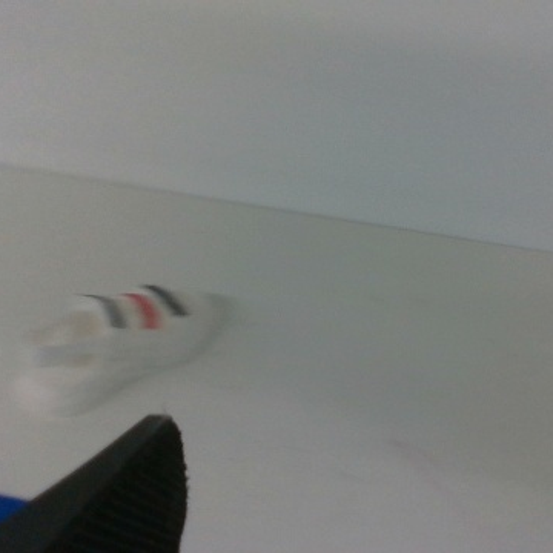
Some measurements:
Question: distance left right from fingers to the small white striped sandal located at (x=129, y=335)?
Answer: From here, 6.3 inches to the left.

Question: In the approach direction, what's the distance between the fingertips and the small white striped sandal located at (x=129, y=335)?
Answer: 12.5 inches.

